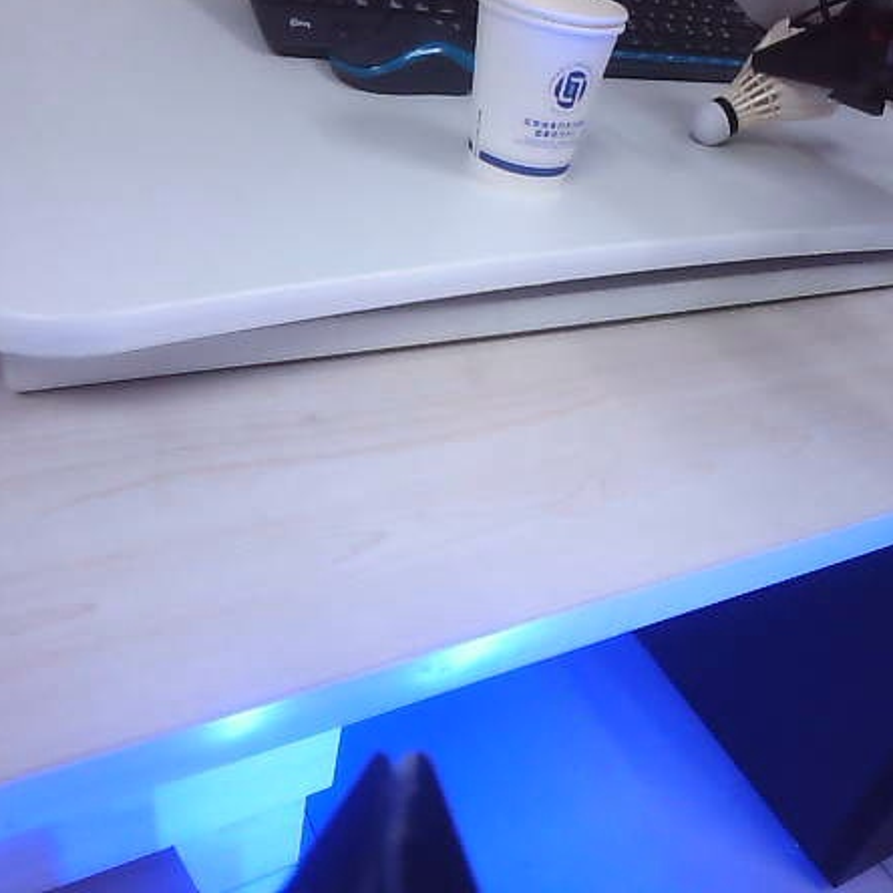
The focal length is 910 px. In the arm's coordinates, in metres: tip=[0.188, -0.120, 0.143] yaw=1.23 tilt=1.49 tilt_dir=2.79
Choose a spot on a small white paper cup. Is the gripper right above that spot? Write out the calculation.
Small white paper cup: at (546, 33)
Where the gripper would land: below the picture
Offset right in the picture ≈ 0.027 m
Offset up in the picture ≈ 0.394 m
Picture right, in the arm's axes = (cos(yaw), sin(yaw)) = (cos(1.23), sin(1.23)) = (0.334, 0.942)
Picture up, in the arm's axes = (-sin(yaw), cos(yaw)) = (-0.942, 0.334)
Move = offset right * picture right + offset up * picture up = 0.027 * (0.334, 0.942) + 0.394 * (-0.942, 0.334) = (-0.362, 0.157) m
Target = tip + move = (0.188, -0.120) + (-0.362, 0.157) = (-0.174, 0.037) m
Distance to move = sqrt((-0.362)^2 + 0.157^2) = 0.395 m
Lined up (within 0.02 m)? 0.395 >= 0.02, so no
